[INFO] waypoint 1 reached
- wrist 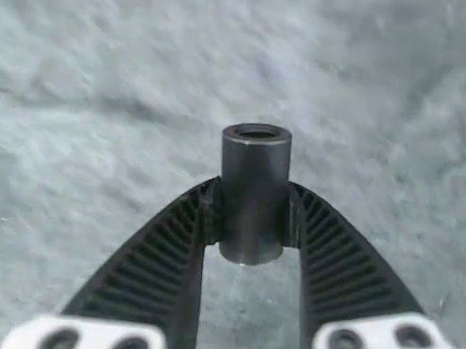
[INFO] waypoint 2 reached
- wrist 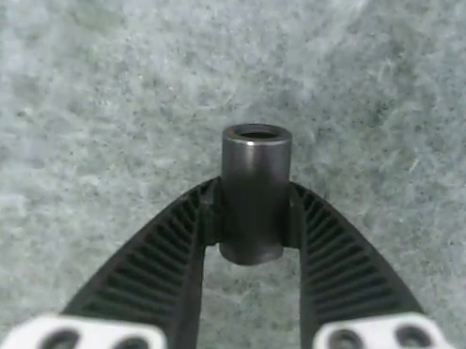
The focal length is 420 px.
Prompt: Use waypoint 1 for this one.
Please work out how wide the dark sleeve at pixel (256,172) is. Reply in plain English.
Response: My estimate is 17 millimetres.

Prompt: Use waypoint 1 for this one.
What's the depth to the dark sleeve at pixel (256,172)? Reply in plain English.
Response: The dark sleeve at pixel (256,172) sits about 111 millimetres away.

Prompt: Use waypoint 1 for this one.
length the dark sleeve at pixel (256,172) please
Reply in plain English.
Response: Looks like 40 millimetres.

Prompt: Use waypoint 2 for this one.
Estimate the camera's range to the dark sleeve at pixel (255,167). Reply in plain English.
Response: Maybe 111 millimetres.

